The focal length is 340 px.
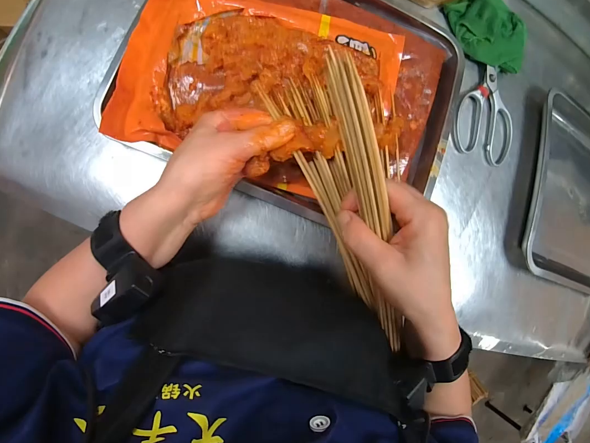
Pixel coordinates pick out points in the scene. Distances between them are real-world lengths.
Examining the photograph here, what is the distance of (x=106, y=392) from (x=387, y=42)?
16.62 inches

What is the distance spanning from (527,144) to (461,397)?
1.266ft

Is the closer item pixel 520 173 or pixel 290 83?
pixel 290 83

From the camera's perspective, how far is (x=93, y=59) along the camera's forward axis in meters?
0.344

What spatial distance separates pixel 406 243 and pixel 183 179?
167 mm

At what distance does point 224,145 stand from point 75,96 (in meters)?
0.266

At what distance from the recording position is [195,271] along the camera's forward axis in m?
0.264

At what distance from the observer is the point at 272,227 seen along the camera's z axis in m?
0.388

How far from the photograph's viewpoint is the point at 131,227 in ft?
0.792

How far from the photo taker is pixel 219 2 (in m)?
0.331

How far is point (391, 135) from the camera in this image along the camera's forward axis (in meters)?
0.333

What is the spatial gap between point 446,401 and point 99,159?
47.1cm

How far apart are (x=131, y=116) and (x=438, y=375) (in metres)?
0.396

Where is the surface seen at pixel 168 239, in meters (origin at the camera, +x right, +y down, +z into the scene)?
(-0.100, 0.015, 0.260)

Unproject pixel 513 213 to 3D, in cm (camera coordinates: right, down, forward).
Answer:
(33.5, -0.7, 44.3)

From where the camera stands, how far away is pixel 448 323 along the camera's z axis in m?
0.243

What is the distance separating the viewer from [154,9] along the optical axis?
1.037 ft

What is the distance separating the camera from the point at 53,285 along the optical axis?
24.8 centimetres

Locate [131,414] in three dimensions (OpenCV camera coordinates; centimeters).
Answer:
(-8.0, 10.1, 14.1)
